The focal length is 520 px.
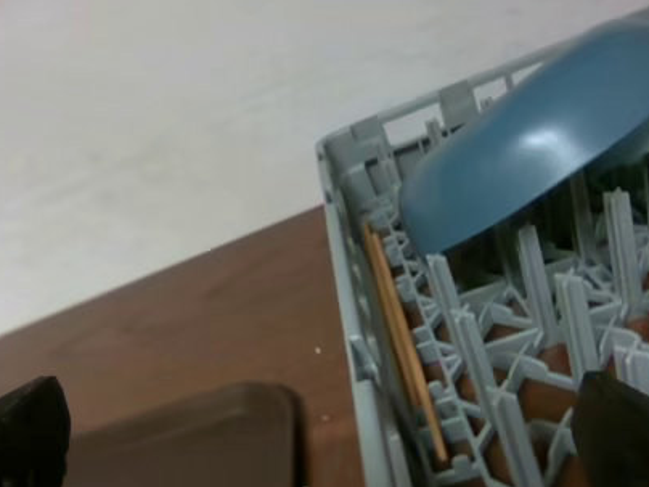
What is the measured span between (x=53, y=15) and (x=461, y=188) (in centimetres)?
47.3

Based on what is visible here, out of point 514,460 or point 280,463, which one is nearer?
point 514,460

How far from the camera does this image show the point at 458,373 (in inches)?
13.24

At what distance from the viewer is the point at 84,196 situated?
1.992 ft

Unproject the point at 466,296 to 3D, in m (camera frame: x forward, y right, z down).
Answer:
(0.380, 0.102, 0.038)

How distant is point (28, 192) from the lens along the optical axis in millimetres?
597

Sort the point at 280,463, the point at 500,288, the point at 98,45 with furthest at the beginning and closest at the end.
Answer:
the point at 98,45
the point at 500,288
the point at 280,463

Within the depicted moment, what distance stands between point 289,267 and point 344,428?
227 millimetres

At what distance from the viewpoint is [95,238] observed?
632mm

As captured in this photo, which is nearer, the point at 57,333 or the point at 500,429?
the point at 500,429

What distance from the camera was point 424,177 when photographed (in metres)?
0.314

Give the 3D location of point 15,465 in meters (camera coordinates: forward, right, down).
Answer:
(0.080, -0.048, 0.034)

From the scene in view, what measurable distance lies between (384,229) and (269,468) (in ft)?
0.845

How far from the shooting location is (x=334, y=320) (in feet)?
1.476

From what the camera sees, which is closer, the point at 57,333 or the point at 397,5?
the point at 397,5

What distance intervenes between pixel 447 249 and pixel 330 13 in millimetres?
358

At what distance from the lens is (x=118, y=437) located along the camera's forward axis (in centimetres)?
41.6

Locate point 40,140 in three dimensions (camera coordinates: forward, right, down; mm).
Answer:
(573, -320, -116)

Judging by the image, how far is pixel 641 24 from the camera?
0.277 meters

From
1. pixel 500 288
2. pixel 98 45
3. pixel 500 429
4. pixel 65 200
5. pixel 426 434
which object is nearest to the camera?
pixel 500 429

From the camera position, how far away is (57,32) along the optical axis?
52.6cm

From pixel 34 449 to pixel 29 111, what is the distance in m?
0.577

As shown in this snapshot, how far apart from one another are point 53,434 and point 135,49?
0.533 m
